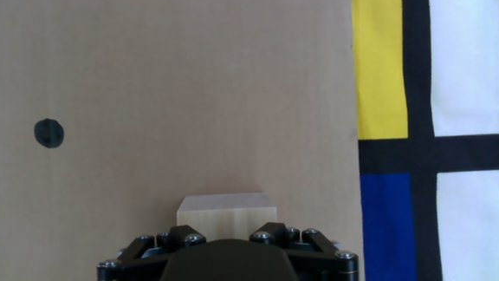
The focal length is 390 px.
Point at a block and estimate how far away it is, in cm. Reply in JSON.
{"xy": [225, 216], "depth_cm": 20.8}
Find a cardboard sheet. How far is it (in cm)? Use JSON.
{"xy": [184, 63], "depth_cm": 29.4}
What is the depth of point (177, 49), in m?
0.294
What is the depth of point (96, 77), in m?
0.293
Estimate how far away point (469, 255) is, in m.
0.300
